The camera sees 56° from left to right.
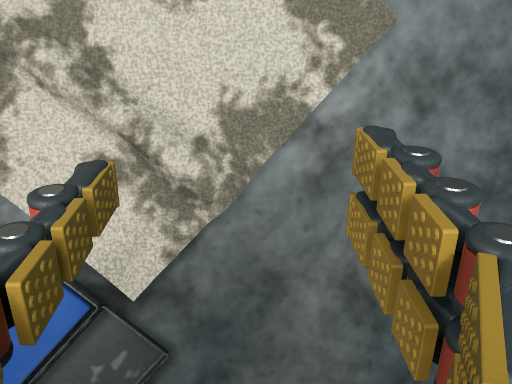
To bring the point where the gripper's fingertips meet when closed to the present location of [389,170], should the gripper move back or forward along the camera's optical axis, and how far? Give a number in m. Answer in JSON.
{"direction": "back", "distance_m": 0.029}

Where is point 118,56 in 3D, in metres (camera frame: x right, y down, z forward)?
(-0.102, -0.101, 0.359)

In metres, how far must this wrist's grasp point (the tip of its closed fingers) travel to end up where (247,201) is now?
0.227

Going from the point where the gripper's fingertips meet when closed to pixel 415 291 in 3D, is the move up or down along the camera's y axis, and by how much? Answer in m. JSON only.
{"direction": "down", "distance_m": 0.023}

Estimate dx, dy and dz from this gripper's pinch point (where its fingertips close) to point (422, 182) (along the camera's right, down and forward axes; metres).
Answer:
(0.053, -0.005, -0.039)

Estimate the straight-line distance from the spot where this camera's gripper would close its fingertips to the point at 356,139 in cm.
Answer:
4.9

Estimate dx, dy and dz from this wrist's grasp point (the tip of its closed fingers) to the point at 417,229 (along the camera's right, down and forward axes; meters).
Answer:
(0.047, 0.006, -0.052)

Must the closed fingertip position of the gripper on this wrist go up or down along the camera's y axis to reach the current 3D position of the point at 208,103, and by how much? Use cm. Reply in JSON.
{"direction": "up", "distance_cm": 7.1}

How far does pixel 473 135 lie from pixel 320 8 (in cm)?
16.7

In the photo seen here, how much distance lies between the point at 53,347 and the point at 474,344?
0.382 meters

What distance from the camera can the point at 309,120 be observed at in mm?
388

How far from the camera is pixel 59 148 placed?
0.365m

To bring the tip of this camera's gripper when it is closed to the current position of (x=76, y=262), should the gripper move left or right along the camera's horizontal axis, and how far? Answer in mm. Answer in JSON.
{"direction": "left", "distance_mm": 45}

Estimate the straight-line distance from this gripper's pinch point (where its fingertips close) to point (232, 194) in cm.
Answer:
20.1

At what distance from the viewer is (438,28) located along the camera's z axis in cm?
38.6

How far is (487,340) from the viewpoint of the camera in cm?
7.3

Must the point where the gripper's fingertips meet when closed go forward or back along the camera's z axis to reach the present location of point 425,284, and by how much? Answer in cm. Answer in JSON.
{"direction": "back", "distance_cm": 5.6}

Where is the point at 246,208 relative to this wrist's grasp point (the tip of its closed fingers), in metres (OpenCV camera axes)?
(0.000, 0.011, 0.227)

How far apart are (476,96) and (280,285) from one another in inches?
8.95

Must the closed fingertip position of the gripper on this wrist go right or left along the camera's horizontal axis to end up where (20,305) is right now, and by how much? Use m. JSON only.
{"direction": "left", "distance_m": 0.046}
